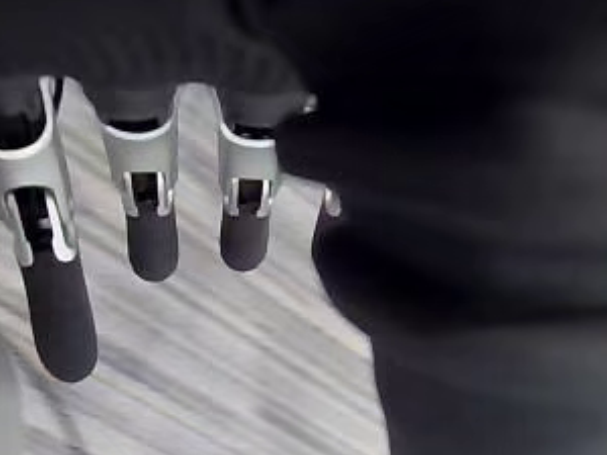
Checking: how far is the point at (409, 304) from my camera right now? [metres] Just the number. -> 0.069
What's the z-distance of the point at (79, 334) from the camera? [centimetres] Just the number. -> 15.3
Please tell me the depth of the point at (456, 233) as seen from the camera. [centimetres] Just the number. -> 6.5
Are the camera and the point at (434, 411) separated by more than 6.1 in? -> No
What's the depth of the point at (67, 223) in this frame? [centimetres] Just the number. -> 13.3
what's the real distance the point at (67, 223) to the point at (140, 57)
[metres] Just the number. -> 0.055
